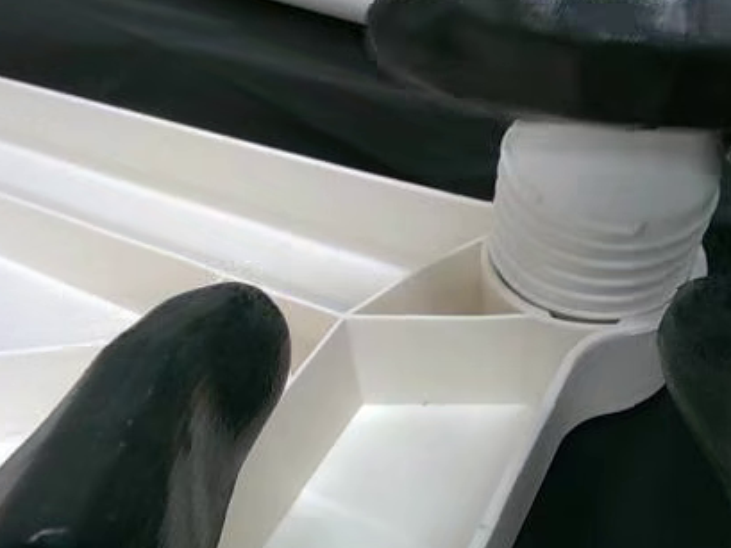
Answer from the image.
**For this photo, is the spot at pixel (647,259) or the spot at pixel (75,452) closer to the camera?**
spot at pixel (75,452)

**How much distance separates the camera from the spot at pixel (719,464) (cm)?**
8.4

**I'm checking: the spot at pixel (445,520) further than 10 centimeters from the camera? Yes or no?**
yes

